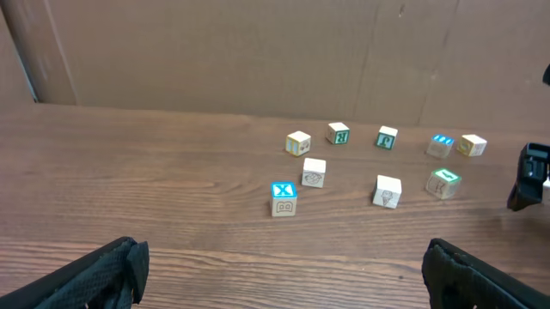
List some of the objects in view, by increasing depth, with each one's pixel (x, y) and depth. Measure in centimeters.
- wooden alphabet block: [284, 201], 33.5 cm
- wooden alphabet block: [388, 190], 36.1 cm
- wooden alphabet block: [443, 184], 38.7 cm
- wooden alphabet block: [314, 172], 39.0 cm
- wooden alphabet block: [298, 142], 46.1 cm
- wooden alphabet block: [440, 146], 49.0 cm
- wooden alphabet block: [470, 145], 49.8 cm
- wooden alphabet block: [337, 133], 50.5 cm
- wooden alphabet block: [386, 138], 50.8 cm

